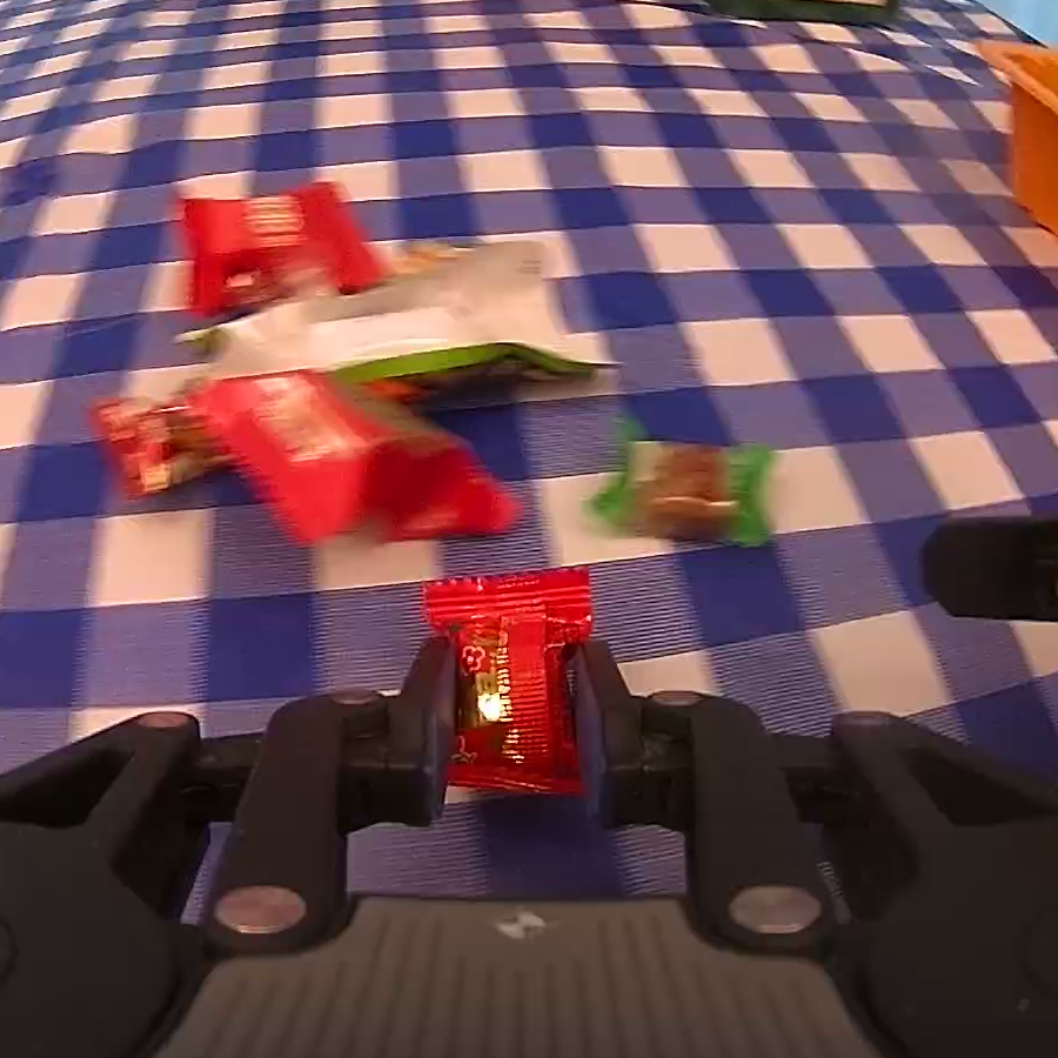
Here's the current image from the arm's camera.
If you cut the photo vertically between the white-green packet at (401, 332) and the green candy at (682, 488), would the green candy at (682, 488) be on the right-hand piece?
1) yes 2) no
1)
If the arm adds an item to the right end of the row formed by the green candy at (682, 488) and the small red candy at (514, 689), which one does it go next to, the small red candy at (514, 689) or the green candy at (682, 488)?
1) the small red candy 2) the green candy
2)
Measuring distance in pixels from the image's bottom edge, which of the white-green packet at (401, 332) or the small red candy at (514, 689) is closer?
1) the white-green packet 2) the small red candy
2)
